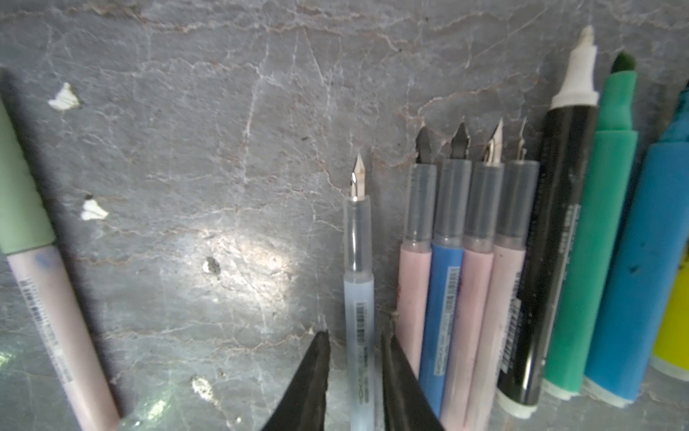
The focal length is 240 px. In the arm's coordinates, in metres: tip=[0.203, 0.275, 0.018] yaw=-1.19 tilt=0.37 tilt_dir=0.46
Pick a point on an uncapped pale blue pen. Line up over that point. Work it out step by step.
Uncapped pale blue pen: at (359, 291)
Where the gripper would land: (350, 345)
Offset right in the image ≈ 0.004 m
Offset up in the image ≈ 0.021 m
Image right, in the arm's axes = (cos(yaw), sin(yaw)) = (cos(-1.19), sin(-1.19)) = (0.372, -0.928)
Image up, in the arm's axes = (-sin(yaw), cos(yaw)) = (0.928, 0.372)
Move = offset right × image right + offset up × image up = 0.004 × (0.372, -0.928) + 0.021 × (0.928, 0.372) = (0.021, 0.004) m
Target = tip + move = (0.203, 0.275) + (0.021, 0.004) = (0.224, 0.279) m
Length of the move = √(0.021² + 0.004²) = 0.021 m
Lined up to begin with (within 0.02 m)? 0.021 ≥ 0.02, so no
